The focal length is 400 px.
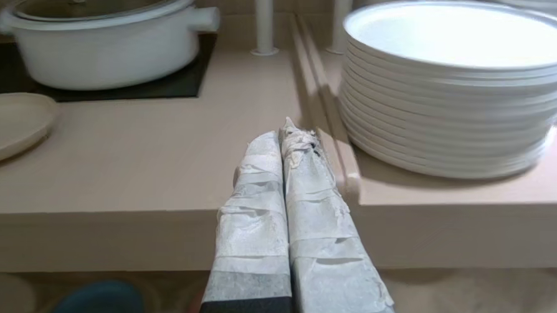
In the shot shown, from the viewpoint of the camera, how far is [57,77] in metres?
0.613

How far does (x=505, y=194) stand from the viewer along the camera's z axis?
1.291ft

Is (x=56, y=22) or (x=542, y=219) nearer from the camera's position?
(x=542, y=219)

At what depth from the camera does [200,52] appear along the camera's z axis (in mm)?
738

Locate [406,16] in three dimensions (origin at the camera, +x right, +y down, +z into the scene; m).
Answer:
(0.149, -0.164, 0.482)

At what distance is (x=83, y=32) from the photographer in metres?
0.569

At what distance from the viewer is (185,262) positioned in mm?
436

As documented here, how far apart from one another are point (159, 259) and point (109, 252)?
54 millimetres

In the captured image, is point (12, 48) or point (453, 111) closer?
point (453, 111)

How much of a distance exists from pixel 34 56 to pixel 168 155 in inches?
13.42

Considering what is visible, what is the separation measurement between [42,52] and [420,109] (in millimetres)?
557

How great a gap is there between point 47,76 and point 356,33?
49.2 centimetres

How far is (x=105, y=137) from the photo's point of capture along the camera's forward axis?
0.492 metres

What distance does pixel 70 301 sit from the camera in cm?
76.0

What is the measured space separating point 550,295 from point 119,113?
2.226 feet

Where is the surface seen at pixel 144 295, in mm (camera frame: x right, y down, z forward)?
(-267, 277, 768)

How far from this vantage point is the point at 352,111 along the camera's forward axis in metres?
0.447

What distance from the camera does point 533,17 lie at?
1.512 feet

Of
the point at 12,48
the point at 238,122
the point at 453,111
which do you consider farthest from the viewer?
the point at 12,48

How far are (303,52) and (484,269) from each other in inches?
16.83

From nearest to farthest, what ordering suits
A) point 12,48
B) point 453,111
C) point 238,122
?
1. point 453,111
2. point 238,122
3. point 12,48

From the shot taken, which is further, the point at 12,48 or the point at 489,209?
the point at 12,48

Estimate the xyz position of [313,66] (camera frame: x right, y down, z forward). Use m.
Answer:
(0.051, -0.135, 0.605)
